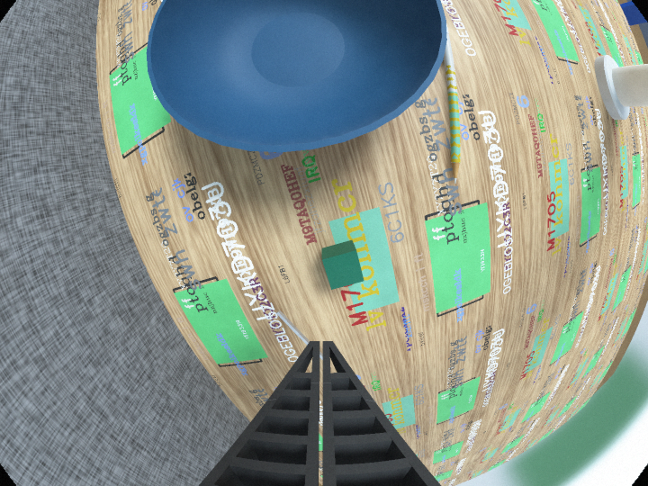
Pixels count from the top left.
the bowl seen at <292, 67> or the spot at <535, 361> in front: the bowl seen at <292, 67>
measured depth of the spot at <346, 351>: 20 cm
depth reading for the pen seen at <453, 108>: 13 cm
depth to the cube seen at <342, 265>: 15 cm
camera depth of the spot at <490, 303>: 19 cm
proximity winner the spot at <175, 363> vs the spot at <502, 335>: the spot at <502, 335>
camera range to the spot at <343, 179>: 16 cm
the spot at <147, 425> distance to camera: 32 cm
